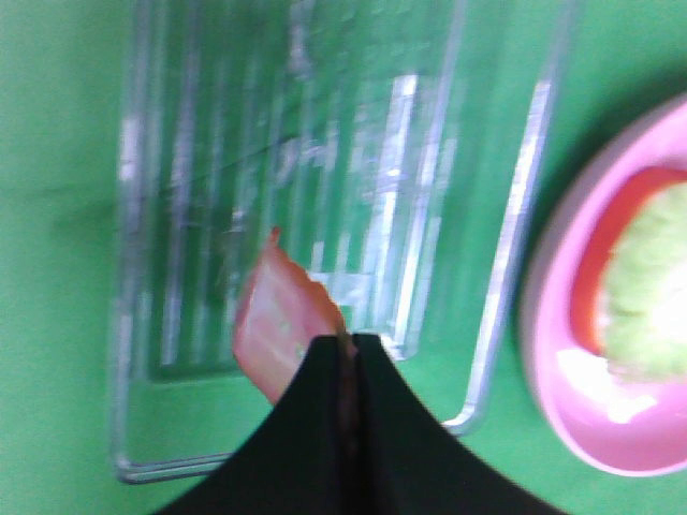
30 cm — is pixel (152, 178) closer than that to the camera?
(A) Yes
(B) No

A

I want to know how far pixel (668, 19) is from pixel (247, 394).
(A) 24.9 cm
(B) 36.2 cm

A

Compute the depth of pixel (247, 394) in camera coordinates.
(A) 42.5 cm
(B) 22.7 cm
(C) 12.2 cm

B

